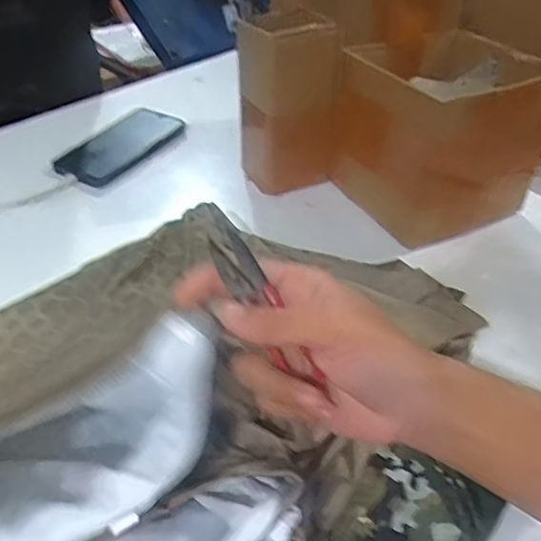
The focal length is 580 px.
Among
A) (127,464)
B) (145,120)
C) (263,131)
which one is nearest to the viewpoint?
(127,464)

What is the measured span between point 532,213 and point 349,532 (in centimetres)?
43.1

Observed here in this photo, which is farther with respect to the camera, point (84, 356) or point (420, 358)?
point (84, 356)

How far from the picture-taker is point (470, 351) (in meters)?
0.468

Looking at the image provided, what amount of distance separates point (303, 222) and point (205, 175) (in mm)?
178

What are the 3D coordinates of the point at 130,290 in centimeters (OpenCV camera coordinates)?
(-11.7, 1.6, 48.2)

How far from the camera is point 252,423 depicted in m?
0.356

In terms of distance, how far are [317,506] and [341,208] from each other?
0.355 metres

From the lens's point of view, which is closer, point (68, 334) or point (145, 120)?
point (68, 334)

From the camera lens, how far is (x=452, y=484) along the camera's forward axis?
0.356 meters

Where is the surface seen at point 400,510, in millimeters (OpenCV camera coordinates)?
(80, 149, 357)

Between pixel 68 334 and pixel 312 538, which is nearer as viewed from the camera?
pixel 312 538

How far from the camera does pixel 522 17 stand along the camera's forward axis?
859 mm

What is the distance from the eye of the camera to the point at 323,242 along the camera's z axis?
649 millimetres

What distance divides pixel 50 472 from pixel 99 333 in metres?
0.135

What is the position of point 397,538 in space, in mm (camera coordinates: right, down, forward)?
(76, 160, 345)

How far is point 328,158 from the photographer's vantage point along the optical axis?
0.651 metres

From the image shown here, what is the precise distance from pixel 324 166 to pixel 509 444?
1.364 ft

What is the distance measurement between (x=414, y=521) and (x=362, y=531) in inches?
1.28

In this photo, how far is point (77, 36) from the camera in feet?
2.666

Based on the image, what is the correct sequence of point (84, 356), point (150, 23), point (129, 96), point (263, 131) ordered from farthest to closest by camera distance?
point (150, 23) → point (129, 96) → point (263, 131) → point (84, 356)

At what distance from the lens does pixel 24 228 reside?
1.968ft

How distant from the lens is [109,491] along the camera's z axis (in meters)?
0.274
